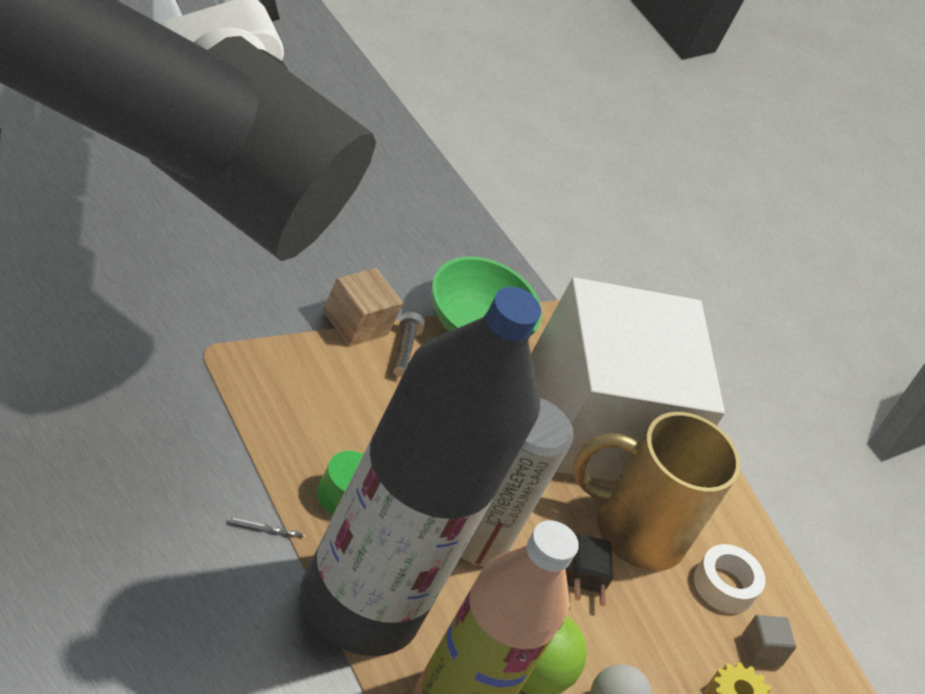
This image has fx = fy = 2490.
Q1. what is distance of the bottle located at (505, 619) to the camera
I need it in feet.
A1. 5.2

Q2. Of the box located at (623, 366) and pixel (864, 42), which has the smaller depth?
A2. box located at (623, 366)

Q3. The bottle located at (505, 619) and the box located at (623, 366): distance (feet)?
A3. 1.0

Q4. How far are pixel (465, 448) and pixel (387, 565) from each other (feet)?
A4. 0.4

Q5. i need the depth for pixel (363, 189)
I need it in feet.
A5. 6.6

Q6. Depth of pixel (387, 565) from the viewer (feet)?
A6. 5.3

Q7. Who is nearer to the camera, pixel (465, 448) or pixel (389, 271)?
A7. pixel (465, 448)

